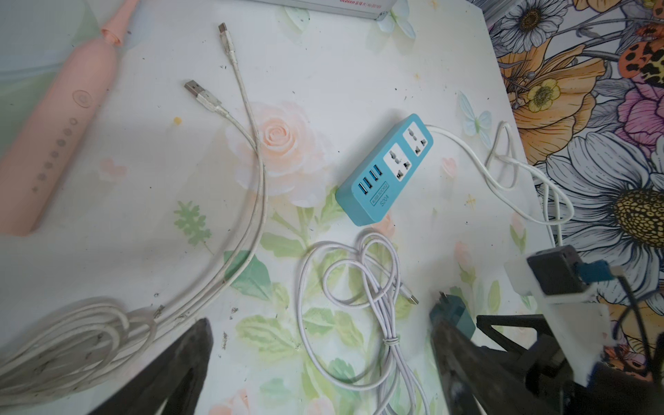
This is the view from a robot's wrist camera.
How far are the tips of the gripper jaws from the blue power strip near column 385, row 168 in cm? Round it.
~20 cm
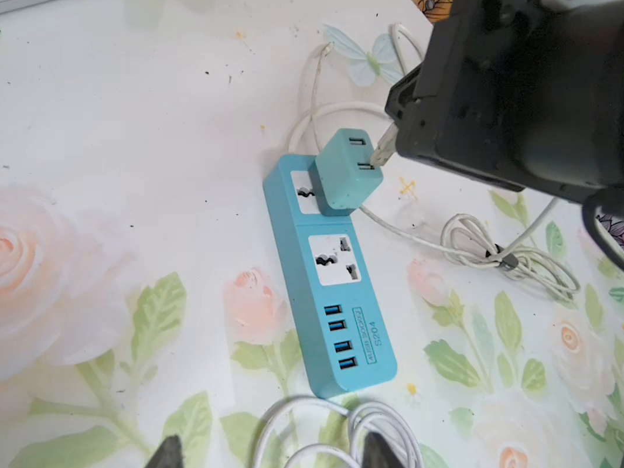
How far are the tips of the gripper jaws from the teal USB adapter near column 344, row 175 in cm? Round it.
~19 cm
